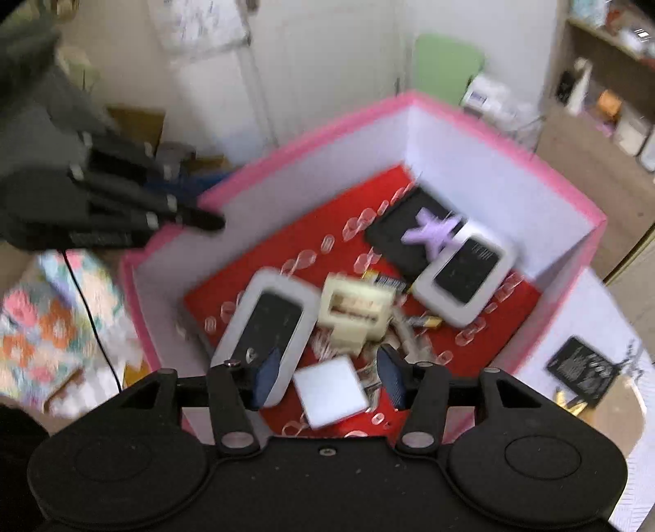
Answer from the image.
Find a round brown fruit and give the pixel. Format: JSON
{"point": null}
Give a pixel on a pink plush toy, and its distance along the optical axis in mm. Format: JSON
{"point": null, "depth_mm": null}
Which is at a greater distance from the camera, point (269, 116) or the white square block near (330, 391)? Format: JSON
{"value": "point (269, 116)"}
Find a dark screen and give the pixel. Format: JSON
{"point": [268, 327]}
How far does point (330, 421) lie from the point of view of this shot? (Unit: mm) A rough figure will do. Format: JSON
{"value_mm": 198}
